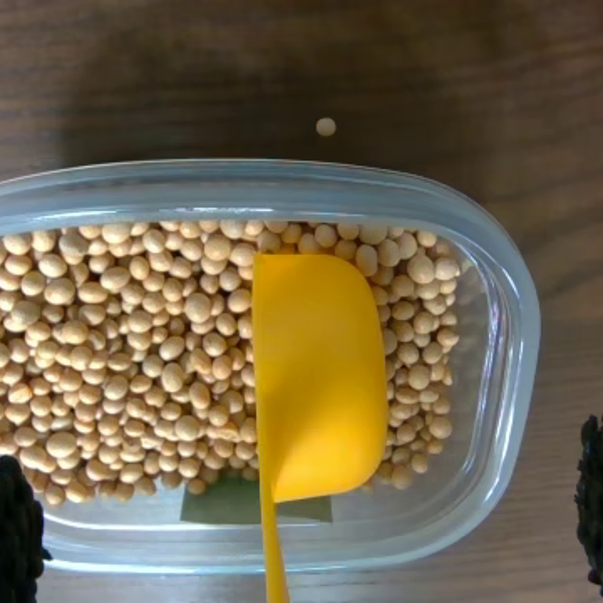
How far from the tips of my gripper is the scoop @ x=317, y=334? No need to be exact. Say it as you would aloud.
Answer:
two inches
